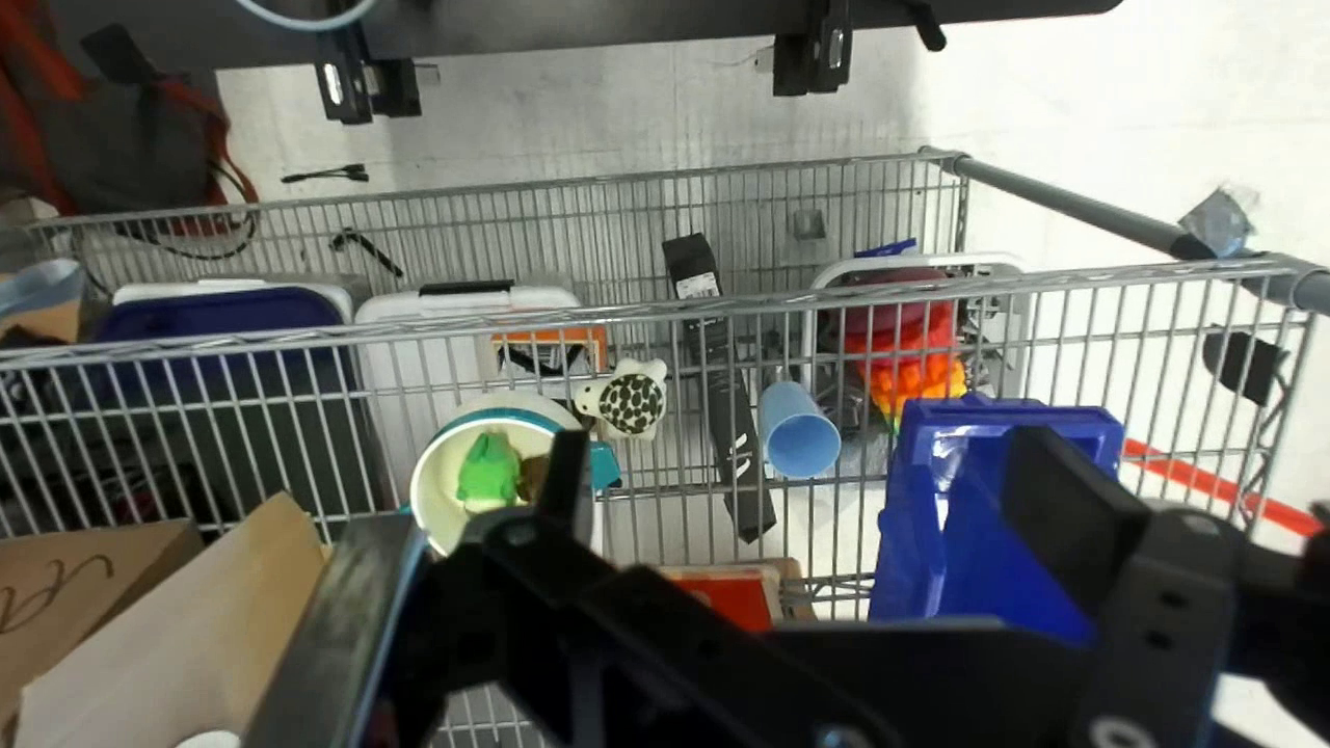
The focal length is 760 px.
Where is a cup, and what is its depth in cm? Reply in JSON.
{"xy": [799, 431], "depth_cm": 53.6}
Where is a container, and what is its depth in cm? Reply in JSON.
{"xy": [914, 562], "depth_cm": 50.0}
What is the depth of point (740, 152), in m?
1.23
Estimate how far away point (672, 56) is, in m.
1.18
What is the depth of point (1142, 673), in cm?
7.6
